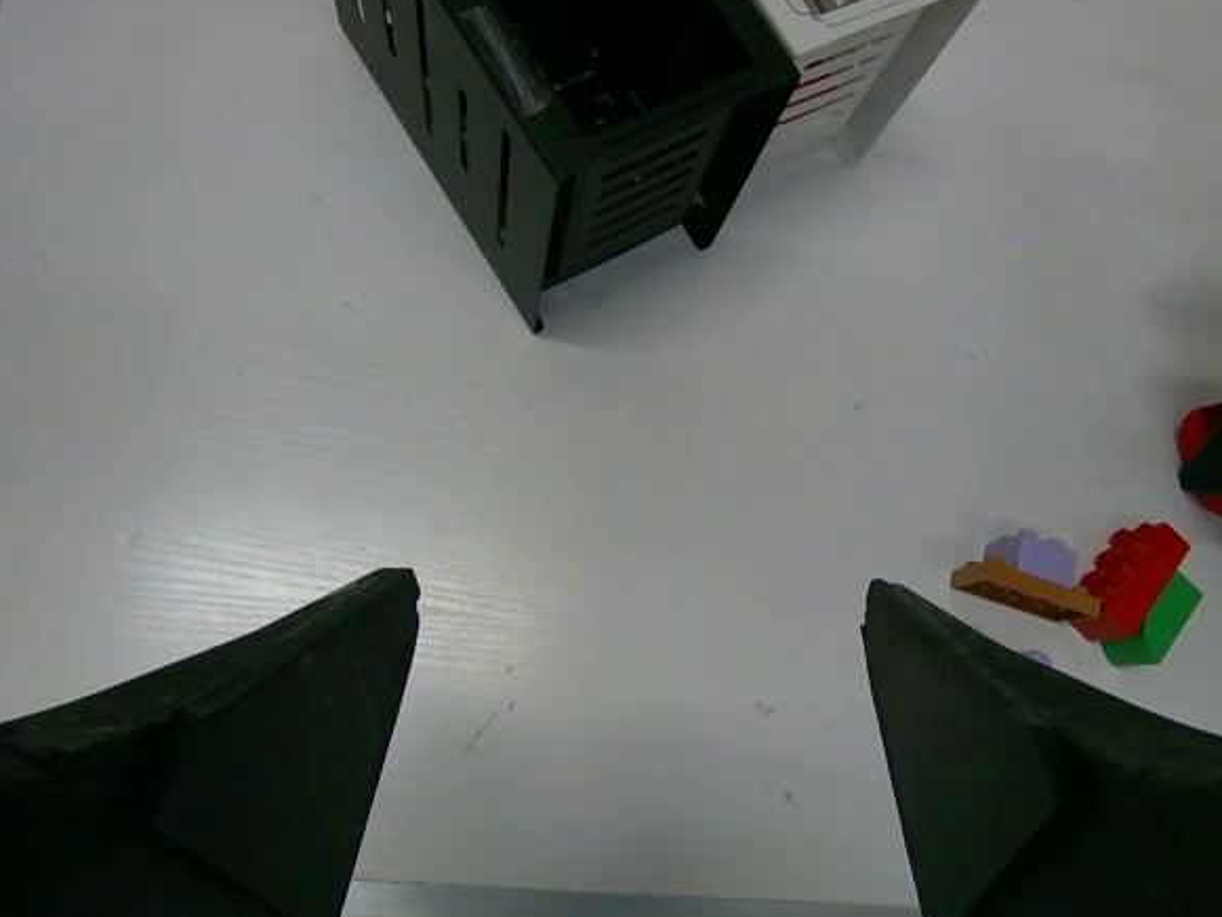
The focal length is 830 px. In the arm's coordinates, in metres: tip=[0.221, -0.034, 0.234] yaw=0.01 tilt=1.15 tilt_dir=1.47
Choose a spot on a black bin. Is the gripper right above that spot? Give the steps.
Black bin: at (516, 116)
Going straight down, the gripper lands at: (535, 663)
Offset right in the picture ~ -0.025 m
Offset up in the picture ~ 0.171 m
Picture right, in the arm's axes = (cos(yaw), sin(yaw)) = (cos(0.01), sin(0.01)) = (1.000, 0.010)
Picture up, in the arm's axes = (-sin(yaw), cos(yaw)) = (-0.010, 1.000)
Move = offset right * picture right + offset up * picture up = -0.025 * (1.000, 0.010) + 0.171 * (-0.010, 1.000) = (-0.027, 0.171) m
Target = tip + move = (0.221, -0.034) + (-0.027, 0.171) = (0.194, 0.137) m
Distance to move = sqrt((-0.027)**2 + 0.171**2) = 0.173 m
Lined up (within 0.02 m)? 0.173 >= 0.02, so no
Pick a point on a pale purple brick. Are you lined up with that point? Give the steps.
Pale purple brick: at (1035, 556)
Going straight down, the gripper lands at: (535, 663)
Offset right in the picture ~ 0.236 m
Offset up in the picture ~ 0.054 m
Picture right, in the arm's axes = (cos(yaw), sin(yaw)) = (cos(0.01), sin(0.01)) = (1.000, 0.010)
Picture up, in the arm's axes = (-sin(yaw), cos(yaw)) = (-0.010, 1.000)
Move = offset right * picture right + offset up * picture up = 0.236 * (1.000, 0.010) + 0.054 * (-0.010, 1.000) = (0.235, 0.056) m
Target = tip + move = (0.221, -0.034) + (0.235, 0.056) = (0.456, 0.022) m
Distance to move = sqrt(0.235**2 + 0.056**2) = 0.242 m
Lined up (within 0.02 m)? 0.242 >= 0.02, so no
